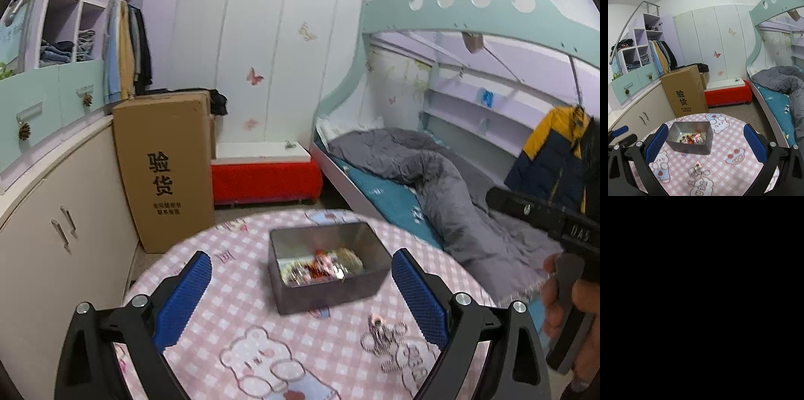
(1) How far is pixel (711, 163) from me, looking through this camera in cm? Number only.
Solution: 23.1
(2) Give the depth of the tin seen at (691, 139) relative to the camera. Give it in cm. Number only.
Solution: 32.0
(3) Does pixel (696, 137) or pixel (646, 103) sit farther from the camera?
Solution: pixel (646, 103)
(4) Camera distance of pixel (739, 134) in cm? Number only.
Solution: 30.0
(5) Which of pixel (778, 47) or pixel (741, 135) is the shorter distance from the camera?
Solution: pixel (741, 135)
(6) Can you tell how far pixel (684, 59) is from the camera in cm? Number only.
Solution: 161.6
